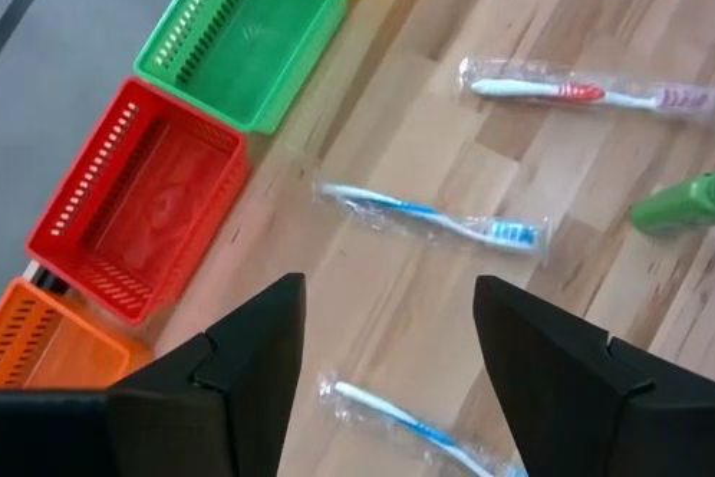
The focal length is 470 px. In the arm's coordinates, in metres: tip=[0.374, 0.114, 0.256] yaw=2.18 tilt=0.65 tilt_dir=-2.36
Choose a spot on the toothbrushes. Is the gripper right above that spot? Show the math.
Toothbrushes: pixel (434, 220)
Going straight down, the gripper lands at: (407, 343)
Error right in the image ≈ 0.023 m
Error up in the image ≈ 0.087 m
Image right, in the arm's axes = (cos(yaw), sin(yaw)) = (cos(2.18), sin(2.18)) = (-0.572, 0.820)
Image up, in the arm's axes = (-sin(yaw), cos(yaw)) = (-0.820, -0.572)
Move = error right × image right + error up × image up = 0.023 × (-0.572, 0.820) + 0.087 × (-0.820, -0.572) = (-0.084, -0.031) m
New position = tip + move = (0.374, 0.114) + (-0.084, -0.031) = (0.290, 0.083) m
Distance to move = √((-0.084)² + (-0.031)²) = 0.090 m
Lined up (within 0.02 m)? 0.090 ≥ 0.02, so no
